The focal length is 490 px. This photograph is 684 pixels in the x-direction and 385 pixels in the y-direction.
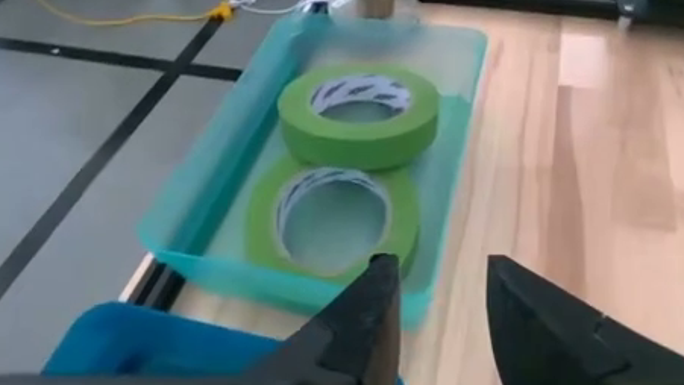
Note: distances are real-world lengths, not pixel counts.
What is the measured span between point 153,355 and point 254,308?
6.5 cm

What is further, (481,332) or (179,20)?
(179,20)

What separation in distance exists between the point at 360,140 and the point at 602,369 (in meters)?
0.28

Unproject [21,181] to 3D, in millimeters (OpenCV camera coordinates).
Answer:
(-986, -35, 1647)

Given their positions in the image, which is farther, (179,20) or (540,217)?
(179,20)

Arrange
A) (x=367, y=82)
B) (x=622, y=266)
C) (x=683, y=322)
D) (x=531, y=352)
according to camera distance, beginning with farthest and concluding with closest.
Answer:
(x=367, y=82)
(x=622, y=266)
(x=683, y=322)
(x=531, y=352)

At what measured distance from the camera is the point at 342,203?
1.247ft

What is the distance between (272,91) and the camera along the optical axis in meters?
0.44

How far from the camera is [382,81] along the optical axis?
0.40 meters

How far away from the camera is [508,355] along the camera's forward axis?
8.7 cm

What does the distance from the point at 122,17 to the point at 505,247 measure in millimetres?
2259

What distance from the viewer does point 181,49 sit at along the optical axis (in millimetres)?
2007

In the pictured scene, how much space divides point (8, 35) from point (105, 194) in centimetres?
111.3

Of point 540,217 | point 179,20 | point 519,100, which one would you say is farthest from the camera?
point 179,20

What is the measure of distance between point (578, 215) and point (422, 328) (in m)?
0.15

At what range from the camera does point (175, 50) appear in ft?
6.58

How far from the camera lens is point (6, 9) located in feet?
7.62

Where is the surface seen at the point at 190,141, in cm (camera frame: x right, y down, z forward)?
(-48.7, -16.5, 167.3)

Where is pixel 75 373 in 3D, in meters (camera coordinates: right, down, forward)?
(-0.143, 0.098, 0.282)

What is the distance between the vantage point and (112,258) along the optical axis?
1418 millimetres

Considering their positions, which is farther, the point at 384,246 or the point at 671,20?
the point at 671,20

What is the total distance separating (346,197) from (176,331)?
0.16 metres

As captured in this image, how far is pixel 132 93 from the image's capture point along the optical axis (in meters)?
1.86
